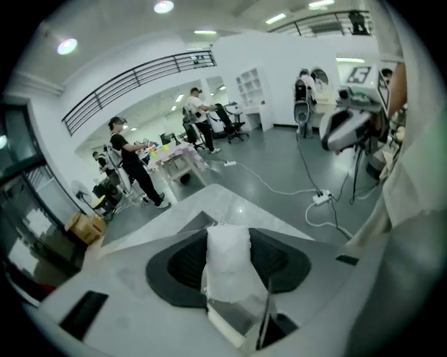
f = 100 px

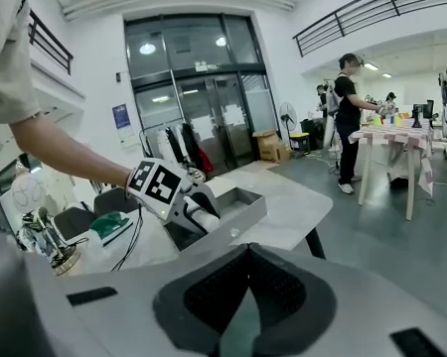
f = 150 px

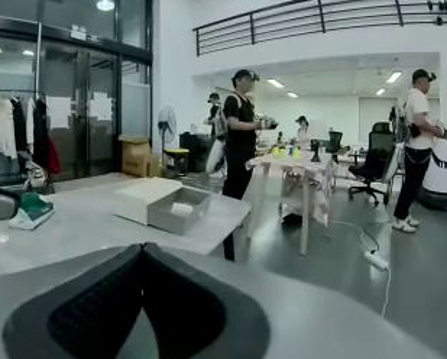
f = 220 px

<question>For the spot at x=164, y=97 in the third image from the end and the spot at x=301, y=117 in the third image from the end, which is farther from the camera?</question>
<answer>Depth comparison of the spot at x=164, y=97 in the third image from the end and the spot at x=301, y=117 in the third image from the end: the farther is the spot at x=164, y=97 in the third image from the end.</answer>
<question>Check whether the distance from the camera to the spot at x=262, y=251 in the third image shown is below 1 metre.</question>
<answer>nope</answer>
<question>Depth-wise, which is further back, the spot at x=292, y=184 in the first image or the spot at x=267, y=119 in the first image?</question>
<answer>Of the spot at x=292, y=184 in the first image and the spot at x=267, y=119 in the first image, the camera is farther from the spot at x=267, y=119 in the first image.</answer>
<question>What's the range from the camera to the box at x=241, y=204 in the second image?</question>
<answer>Relative to the camera, the box at x=241, y=204 in the second image sits at a depth of 0.46 metres.</answer>
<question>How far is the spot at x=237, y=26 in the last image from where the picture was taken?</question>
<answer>The range from the camera to the spot at x=237, y=26 in the last image is 4.45 metres.</answer>
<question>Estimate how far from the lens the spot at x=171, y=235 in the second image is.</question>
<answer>Along the camera's viewing axis, the spot at x=171, y=235 in the second image is 0.36 metres out.</answer>
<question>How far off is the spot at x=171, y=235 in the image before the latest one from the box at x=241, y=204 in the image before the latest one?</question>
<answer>The 3D distance between the box at x=241, y=204 in the image before the latest one and the spot at x=171, y=235 in the image before the latest one comes to 0.22 metres.</answer>
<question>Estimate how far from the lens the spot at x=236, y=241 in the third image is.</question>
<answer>The estimated depth of the spot at x=236, y=241 in the third image from the camera is 2.09 metres.</answer>
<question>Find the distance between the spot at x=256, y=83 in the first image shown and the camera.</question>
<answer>The range from the camera to the spot at x=256, y=83 in the first image shown is 2.40 metres.</answer>
